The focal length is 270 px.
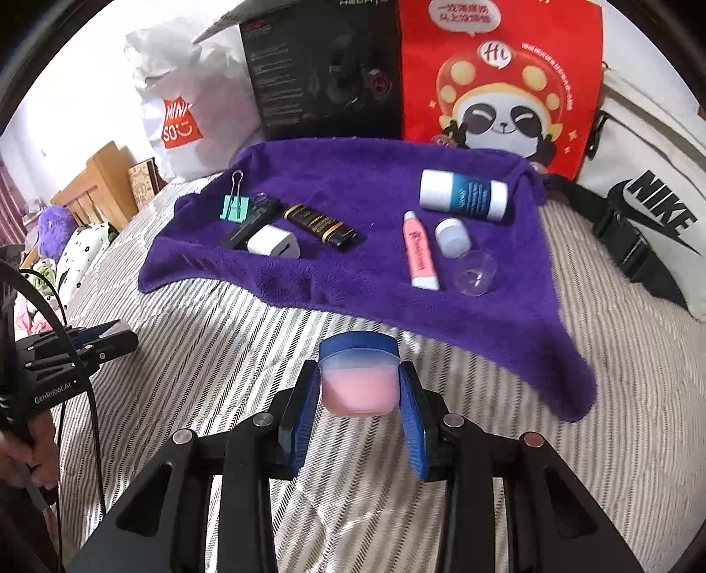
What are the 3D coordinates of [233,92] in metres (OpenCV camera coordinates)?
(-0.176, -0.291, 0.267)

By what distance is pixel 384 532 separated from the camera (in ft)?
0.318

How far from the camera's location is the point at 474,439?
6.6 cm

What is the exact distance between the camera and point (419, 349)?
158 millimetres

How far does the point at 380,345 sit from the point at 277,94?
0.364 m

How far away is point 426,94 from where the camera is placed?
0.229 meters

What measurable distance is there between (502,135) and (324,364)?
29.8 centimetres

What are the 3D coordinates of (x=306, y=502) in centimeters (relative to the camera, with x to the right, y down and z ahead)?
(-2.7, 10.5, 11.0)

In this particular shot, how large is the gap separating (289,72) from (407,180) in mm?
220

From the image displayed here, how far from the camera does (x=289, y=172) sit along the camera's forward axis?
11.93 inches

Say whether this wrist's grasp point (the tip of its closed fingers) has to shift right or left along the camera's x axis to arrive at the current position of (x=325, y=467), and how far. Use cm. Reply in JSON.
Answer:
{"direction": "left", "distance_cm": 1.8}

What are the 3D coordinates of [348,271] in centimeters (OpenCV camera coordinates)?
(-0.6, -1.6, 14.9)

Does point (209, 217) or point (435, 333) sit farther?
point (209, 217)

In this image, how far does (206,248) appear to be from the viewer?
0.599 feet

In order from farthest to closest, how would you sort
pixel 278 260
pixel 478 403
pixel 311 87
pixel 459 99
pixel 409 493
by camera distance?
pixel 311 87 → pixel 459 99 → pixel 278 260 → pixel 478 403 → pixel 409 493

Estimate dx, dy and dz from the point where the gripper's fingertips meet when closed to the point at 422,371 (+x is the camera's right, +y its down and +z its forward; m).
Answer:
(0.035, 0.005, 0.020)

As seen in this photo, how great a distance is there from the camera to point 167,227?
0.710 ft

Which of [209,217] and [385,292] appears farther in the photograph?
[209,217]

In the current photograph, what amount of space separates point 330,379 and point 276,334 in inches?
3.14

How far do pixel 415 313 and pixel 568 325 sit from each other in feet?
0.400

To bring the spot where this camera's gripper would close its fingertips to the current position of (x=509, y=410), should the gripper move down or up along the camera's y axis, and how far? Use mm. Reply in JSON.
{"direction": "down", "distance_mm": 26}

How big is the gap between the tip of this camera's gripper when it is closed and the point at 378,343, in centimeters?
2.6

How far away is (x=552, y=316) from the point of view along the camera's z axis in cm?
11.7

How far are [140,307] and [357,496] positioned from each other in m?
0.255

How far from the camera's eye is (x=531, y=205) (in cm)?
18.1

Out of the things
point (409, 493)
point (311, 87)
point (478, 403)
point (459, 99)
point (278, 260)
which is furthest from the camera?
point (311, 87)
